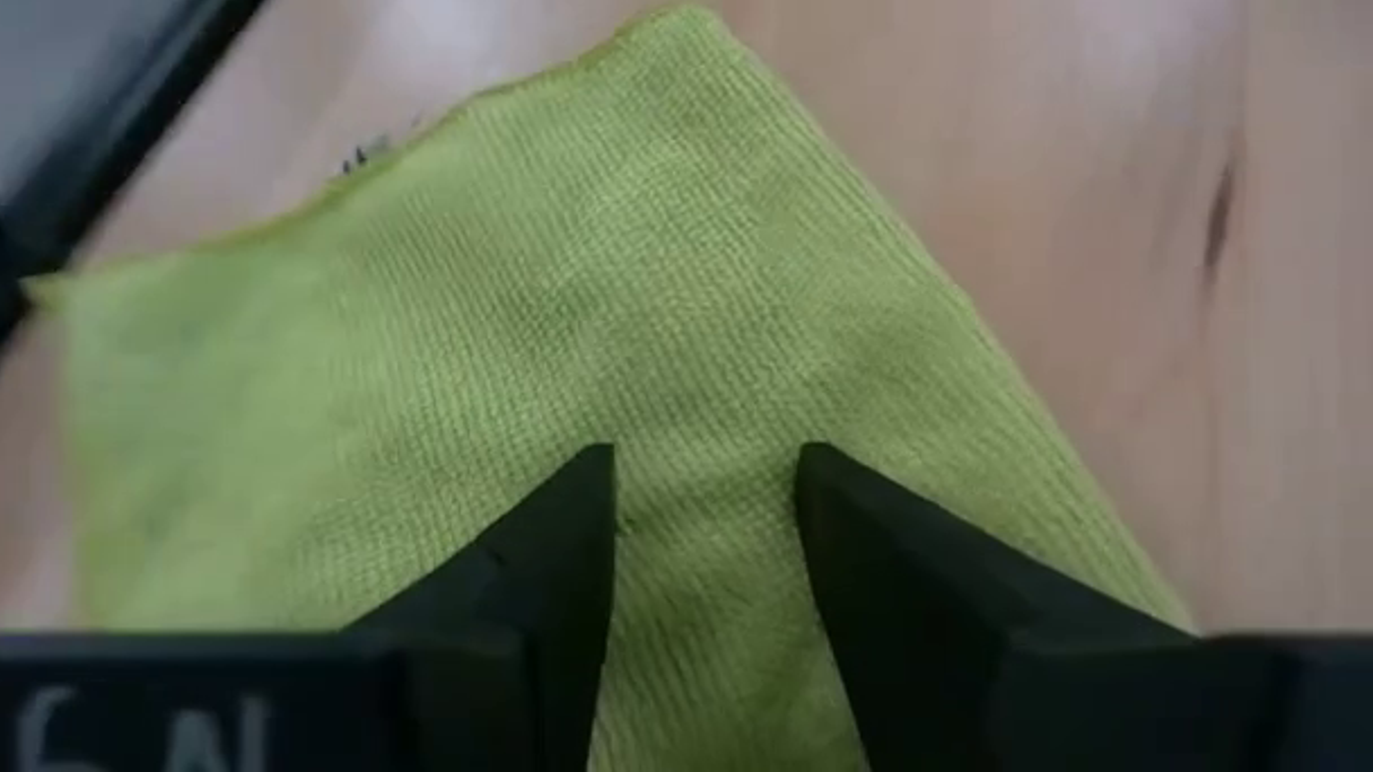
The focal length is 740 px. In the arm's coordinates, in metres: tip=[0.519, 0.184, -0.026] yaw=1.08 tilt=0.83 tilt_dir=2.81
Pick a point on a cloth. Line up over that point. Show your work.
Cloth: pixel (561, 276)
Spot straight below the gripper: (727, 516)
Gap right in the picture ≈ -0.031 m
Gap up in the picture ≈ 0.049 m
Picture right, in the arm's axes = (cos(yaw), sin(yaw)) = (cos(1.08), sin(1.08)) = (0.471, 0.882)
Picture up, in the arm's axes = (-sin(yaw), cos(yaw)) = (-0.882, 0.471)
Move = gap right × picture right + gap up × picture up = -0.031 × (0.471, 0.882) + 0.049 × (-0.882, 0.471) = (-0.058, -0.004) m
Target = tip + move = (0.519, 0.184) + (-0.058, -0.004) = (0.461, 0.180) m
Distance to move = √((-0.058)² + (-0.004)²) = 0.058 m
Lined up before the move (within 0.02 m)? 0.058 ≥ 0.02, so no
